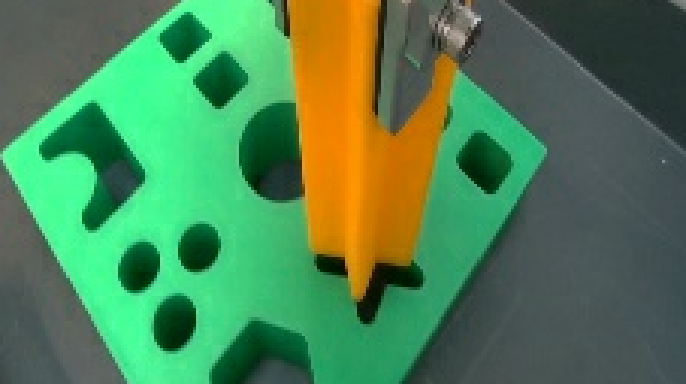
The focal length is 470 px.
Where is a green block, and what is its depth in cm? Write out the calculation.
Position in the image: (164, 216)
Edge pixels: (50, 115), (417, 354)
Size in the image = sqrt((417 - 50)**2 + (354 - 115)**2) = 438 px
Actual size ~ 23.9 cm
Distance from the camera = focal length * actual size / size in the image = 470 * 23.9 / 438 = 25.6 cm
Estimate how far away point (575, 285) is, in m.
0.296
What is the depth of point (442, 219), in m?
0.260
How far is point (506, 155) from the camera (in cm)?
27.9
